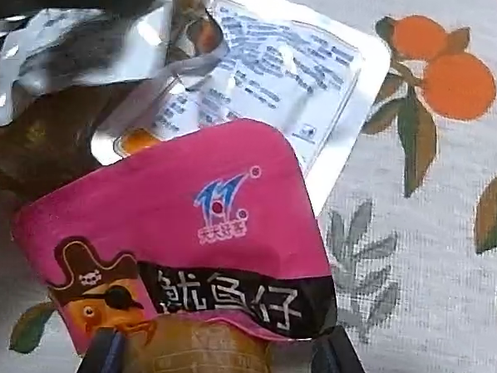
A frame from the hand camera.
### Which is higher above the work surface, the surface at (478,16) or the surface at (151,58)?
the surface at (151,58)

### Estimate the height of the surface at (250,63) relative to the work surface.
roughly 1.7 cm

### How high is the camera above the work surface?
roughly 13.5 cm

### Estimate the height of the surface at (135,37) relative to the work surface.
roughly 3.4 cm

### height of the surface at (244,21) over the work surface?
roughly 1.6 cm

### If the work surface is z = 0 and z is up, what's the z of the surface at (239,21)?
roughly 1.7 cm

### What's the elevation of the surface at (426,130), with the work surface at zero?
roughly 0.0 cm

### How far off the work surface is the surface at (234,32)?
roughly 1.8 cm

